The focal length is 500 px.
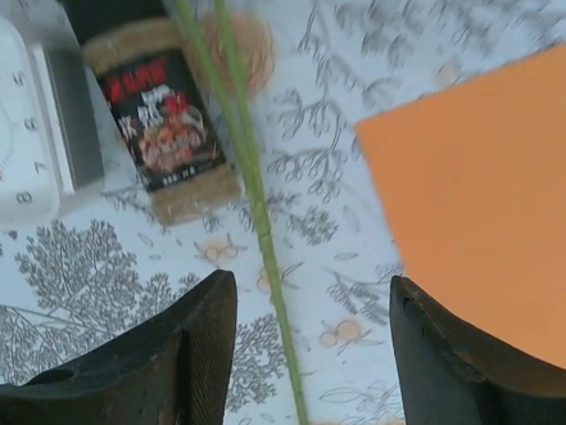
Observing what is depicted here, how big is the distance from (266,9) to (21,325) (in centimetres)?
20.0

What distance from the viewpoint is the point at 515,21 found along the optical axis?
21.5 cm

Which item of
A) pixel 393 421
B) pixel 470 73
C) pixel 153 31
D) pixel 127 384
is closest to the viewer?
pixel 127 384

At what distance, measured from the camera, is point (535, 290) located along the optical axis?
0.237 meters

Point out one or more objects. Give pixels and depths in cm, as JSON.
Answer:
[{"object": "spice jar", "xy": [146, 86], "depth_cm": 19.6}, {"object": "lone stem", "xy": [271, 252], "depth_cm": 24.3}]

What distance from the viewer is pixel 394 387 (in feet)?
0.834

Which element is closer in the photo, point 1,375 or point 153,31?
point 153,31

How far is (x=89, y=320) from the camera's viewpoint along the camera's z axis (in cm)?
26.0

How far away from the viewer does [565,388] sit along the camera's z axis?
0.062 meters

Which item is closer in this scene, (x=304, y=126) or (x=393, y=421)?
(x=304, y=126)

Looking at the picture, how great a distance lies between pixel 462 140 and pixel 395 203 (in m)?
0.042

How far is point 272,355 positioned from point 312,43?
0.153 m

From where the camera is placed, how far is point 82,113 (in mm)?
223

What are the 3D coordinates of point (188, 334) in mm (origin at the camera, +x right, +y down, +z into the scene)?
(-18, 23, 97)

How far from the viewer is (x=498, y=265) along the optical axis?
23.6cm

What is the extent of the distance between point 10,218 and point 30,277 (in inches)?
2.01

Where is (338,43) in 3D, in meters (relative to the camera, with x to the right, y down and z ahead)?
(0.025, -0.075, 0.223)

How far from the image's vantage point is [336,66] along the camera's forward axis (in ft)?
0.738
